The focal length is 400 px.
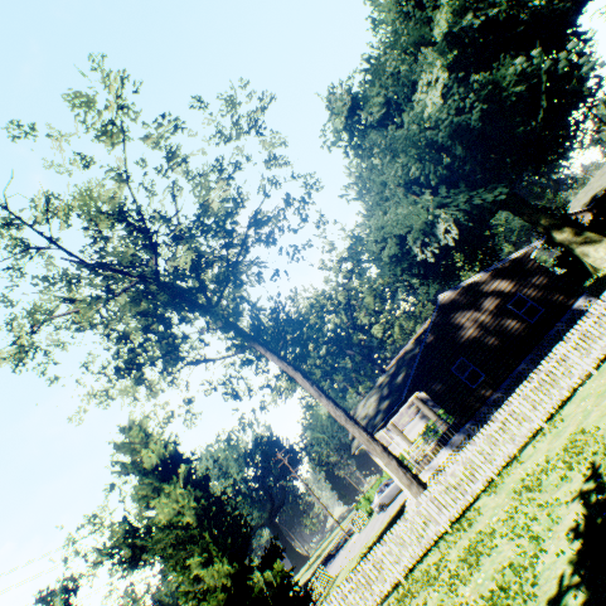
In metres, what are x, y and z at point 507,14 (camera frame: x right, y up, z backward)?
(12.95, 18.40, -24.84)

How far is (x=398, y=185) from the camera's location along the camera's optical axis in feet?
108

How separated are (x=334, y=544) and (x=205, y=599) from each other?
46.8 m

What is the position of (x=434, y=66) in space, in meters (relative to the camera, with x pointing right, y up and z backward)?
(8.55, 15.57, -25.60)

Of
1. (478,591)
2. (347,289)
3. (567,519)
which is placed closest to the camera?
(567,519)

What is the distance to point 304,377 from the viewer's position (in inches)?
765

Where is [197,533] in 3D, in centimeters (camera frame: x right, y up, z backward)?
(-608, -1294, -2389)

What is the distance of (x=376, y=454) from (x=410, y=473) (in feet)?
4.85

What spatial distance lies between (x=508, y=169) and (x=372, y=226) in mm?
11425

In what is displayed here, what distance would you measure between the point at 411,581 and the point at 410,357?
51.7 ft

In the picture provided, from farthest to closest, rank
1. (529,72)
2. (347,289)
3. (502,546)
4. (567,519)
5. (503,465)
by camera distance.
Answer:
(347,289) > (529,72) > (503,465) > (502,546) > (567,519)

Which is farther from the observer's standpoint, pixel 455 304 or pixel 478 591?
pixel 455 304

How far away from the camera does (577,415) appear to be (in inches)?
518

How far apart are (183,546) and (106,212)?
19079mm

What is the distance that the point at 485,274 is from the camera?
25.3 metres

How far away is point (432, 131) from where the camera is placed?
2445cm

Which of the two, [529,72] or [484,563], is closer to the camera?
[484,563]

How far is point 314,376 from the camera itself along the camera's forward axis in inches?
1959

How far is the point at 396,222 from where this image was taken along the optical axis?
32202mm

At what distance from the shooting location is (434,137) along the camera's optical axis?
81.3 ft

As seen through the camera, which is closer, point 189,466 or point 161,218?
point 161,218

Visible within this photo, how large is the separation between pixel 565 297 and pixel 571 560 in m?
19.6

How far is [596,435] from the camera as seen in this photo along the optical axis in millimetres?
10714
